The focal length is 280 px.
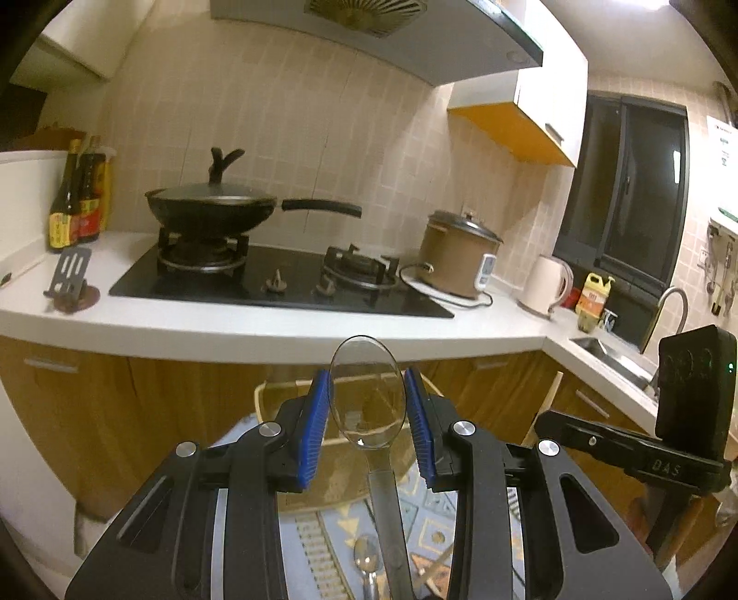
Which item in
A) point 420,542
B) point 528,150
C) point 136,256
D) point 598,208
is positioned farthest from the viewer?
point 598,208

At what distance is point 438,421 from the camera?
83 mm

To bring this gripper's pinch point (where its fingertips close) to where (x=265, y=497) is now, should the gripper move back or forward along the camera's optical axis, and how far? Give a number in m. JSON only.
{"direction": "back", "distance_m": 0.077}

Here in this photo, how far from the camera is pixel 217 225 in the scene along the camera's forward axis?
477 millimetres

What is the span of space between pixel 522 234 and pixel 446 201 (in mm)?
435

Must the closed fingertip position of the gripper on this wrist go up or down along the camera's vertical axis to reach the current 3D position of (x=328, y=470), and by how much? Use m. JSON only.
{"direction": "down", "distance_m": 0.113}

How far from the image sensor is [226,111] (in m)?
0.64

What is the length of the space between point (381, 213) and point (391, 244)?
13.4 cm

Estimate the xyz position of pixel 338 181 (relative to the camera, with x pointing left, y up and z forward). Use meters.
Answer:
(0.102, 0.426, 0.901)

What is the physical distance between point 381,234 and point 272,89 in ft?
2.18

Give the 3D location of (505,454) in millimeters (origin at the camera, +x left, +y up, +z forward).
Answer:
(-39, -42, 67)

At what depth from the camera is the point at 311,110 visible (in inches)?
29.46

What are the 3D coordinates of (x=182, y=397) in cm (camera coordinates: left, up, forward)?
(30.1, -14.6, 37.1)

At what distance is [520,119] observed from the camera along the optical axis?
750 mm

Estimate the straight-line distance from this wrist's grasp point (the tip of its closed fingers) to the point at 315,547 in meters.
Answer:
0.24

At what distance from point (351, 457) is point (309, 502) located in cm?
9.6

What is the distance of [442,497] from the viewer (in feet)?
1.01

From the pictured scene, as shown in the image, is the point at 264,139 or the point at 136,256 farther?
the point at 264,139

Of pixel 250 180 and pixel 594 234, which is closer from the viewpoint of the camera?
pixel 250 180

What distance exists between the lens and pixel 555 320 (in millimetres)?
1024

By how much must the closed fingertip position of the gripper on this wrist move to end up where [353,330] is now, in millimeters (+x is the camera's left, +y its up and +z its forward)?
(25, -5, 333)

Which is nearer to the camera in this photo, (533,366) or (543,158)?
(533,366)

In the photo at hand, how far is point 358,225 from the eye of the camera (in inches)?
39.50

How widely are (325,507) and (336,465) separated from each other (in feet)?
0.32

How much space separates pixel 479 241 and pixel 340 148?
1.788 feet

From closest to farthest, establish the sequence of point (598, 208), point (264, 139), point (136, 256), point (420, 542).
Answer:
point (420, 542), point (136, 256), point (264, 139), point (598, 208)

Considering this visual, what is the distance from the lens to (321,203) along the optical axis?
559 mm
